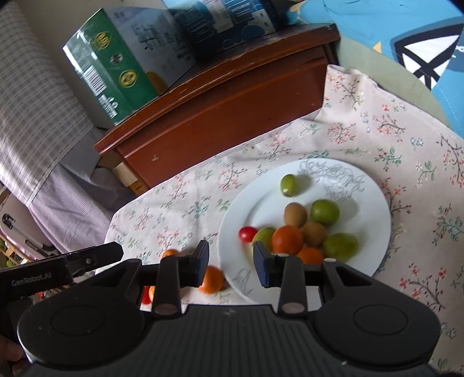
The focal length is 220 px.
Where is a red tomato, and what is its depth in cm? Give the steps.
Pixel: (247, 233)
Edge pixels: (241, 242), (251, 226)
Span in the image = sqrt((251 - 241)^2 + (242 - 226)^2) = 19 px
Real span: about 2.2 cm
Depth = focal length * real span / span in the image = 220 * 2.2 / 19 = 25.5 cm
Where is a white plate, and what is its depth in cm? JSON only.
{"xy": [374, 185], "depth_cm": 20.8}
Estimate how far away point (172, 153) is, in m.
0.404
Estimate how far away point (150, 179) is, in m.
0.443
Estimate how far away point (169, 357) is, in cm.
3.8
